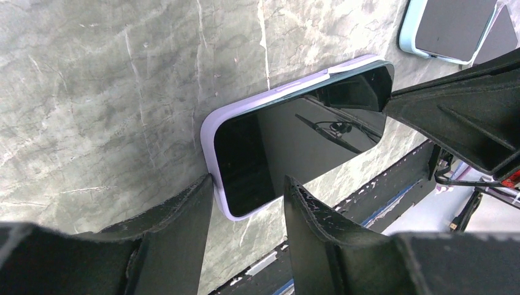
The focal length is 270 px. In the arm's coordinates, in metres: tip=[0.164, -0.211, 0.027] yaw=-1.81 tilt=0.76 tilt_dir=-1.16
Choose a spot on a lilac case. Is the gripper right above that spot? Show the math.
Lilac case: pixel (268, 98)
Where the gripper would land: (240, 173)
Error right in the image: about 0.021 m
Error up in the image: about 0.042 m
Image right, in the arm's axes = (cos(yaw), sin(yaw)) = (cos(-1.81), sin(-1.81)) = (-0.237, -0.972)
Image up, in the arm's axes = (-sin(yaw), cos(yaw)) = (0.972, -0.237)
Move = error right * image right + error up * image up = 0.021 * (-0.237, -0.972) + 0.042 * (0.972, -0.237) = (0.036, -0.030) m
Goal = tip + move = (0.164, -0.211) + (0.036, -0.030) = (0.200, -0.241) m
Length of the move = sqrt(0.036^2 + (-0.030)^2) = 0.047 m
Lined up (within 0.02 m)? 0.047 >= 0.02, so no
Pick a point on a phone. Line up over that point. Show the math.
Phone: pixel (297, 129)
Where the gripper would land: (240, 173)
Error right in the image: about 0.043 m
Error up in the image: about 0.019 m
Image right, in the arm's axes = (cos(yaw), sin(yaw)) = (cos(-1.81), sin(-1.81)) = (-0.237, -0.972)
Image up, in the arm's axes = (-sin(yaw), cos(yaw)) = (0.972, -0.237)
Move = error right * image right + error up * image up = 0.043 * (-0.237, -0.972) + 0.019 * (0.972, -0.237) = (0.008, -0.046) m
Goal = tip + move = (0.164, -0.211) + (0.008, -0.046) = (0.172, -0.257) m
Length of the move = sqrt(0.008^2 + (-0.046)^2) = 0.047 m
Lined up to begin with (within 0.02 m)? 0.047 >= 0.02, so no
